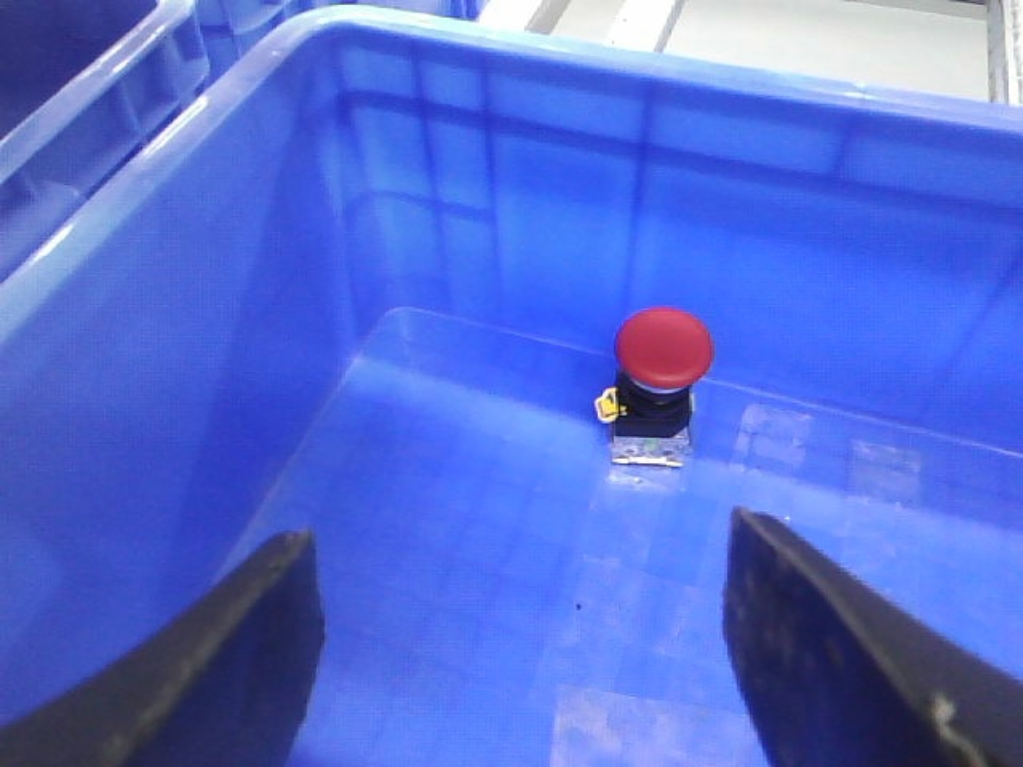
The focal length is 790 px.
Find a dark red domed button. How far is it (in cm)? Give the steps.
Pixel: (662, 344)
Opposite edges: (616, 348), (712, 348)
Size in pixels = 712 - 616 = 96 px
True size ≈ 3.7 cm
Distance = focal length · true size / size in pixels = 790 · 3.7 / 96 = 30.4 cm
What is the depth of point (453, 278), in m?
0.395
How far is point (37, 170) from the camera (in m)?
0.270
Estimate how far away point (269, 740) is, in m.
0.095
